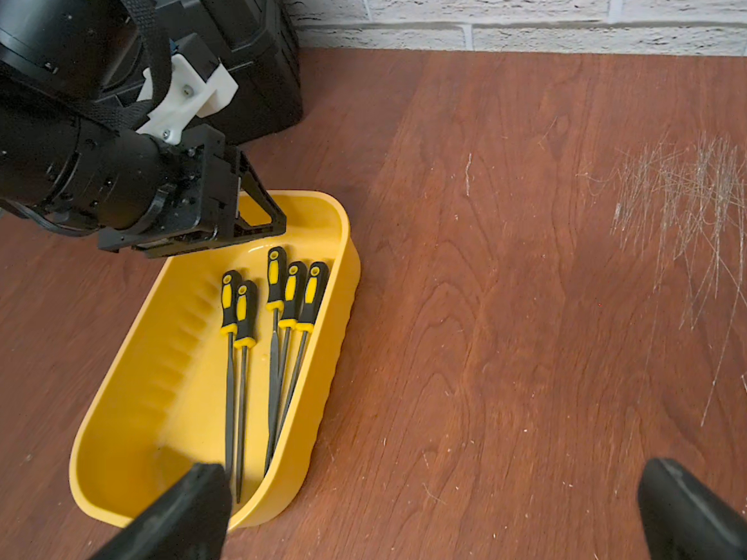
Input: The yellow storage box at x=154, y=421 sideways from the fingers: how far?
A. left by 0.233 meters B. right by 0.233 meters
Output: A. left by 0.233 meters
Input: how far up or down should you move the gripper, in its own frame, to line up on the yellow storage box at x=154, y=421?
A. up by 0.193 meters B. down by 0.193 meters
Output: B. down by 0.193 meters
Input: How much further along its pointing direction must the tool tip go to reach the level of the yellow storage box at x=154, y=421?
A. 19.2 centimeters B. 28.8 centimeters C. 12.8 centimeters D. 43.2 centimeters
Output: A. 19.2 centimeters
